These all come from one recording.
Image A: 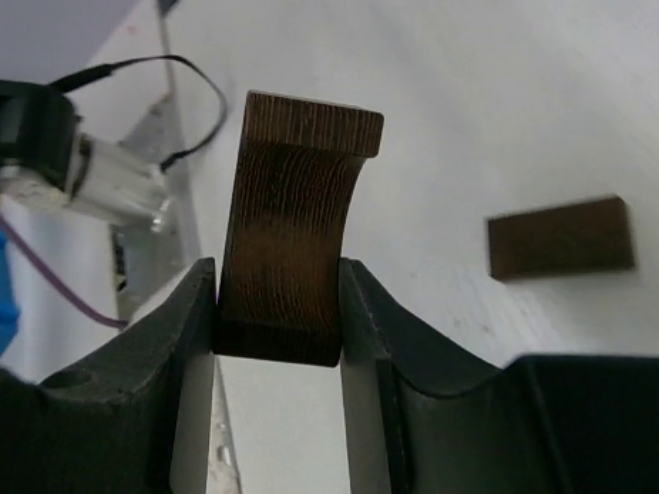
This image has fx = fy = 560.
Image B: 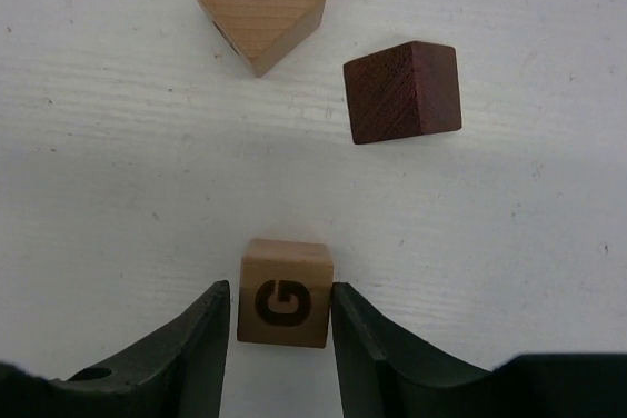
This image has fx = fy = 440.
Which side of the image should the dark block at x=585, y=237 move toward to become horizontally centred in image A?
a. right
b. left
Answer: b
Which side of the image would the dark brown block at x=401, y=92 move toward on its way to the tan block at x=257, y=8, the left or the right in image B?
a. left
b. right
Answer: a
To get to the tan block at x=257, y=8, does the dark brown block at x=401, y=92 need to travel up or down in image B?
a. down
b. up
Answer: b
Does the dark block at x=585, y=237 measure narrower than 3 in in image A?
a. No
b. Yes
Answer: b
